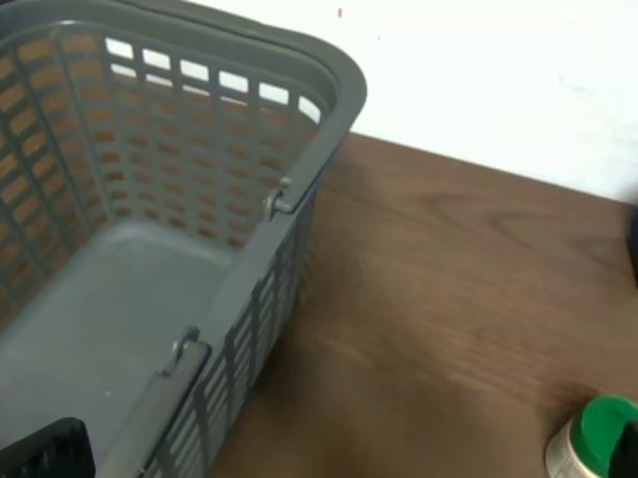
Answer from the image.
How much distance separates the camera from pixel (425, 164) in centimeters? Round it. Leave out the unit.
75

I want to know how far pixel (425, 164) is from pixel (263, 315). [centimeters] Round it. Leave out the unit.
44

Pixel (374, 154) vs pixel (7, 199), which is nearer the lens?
pixel (7, 199)

